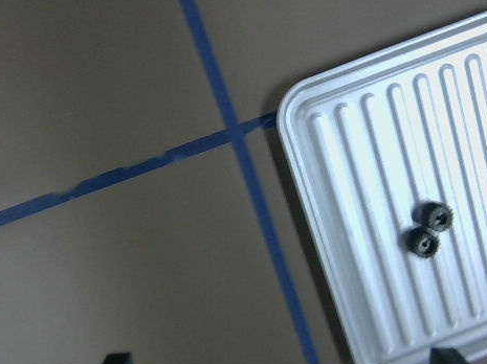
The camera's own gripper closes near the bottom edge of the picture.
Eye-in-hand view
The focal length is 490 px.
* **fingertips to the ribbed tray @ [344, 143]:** right by 2.4 in, up by 2.7 in and forward by 7.8 in
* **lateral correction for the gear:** right
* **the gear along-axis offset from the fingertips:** 8.3 in
